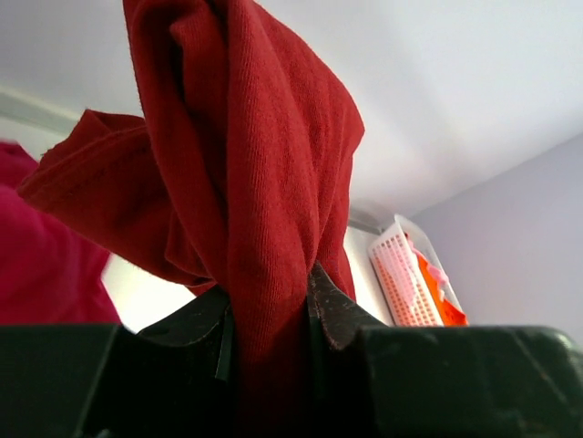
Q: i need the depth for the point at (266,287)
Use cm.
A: 8.5 centimeters
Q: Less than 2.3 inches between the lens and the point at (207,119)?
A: Nope
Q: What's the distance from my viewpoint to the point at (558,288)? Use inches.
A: 33.4 inches
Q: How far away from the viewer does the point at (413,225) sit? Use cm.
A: 90.9 centimeters
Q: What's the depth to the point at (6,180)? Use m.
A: 0.224 meters
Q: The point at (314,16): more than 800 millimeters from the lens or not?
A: Nope
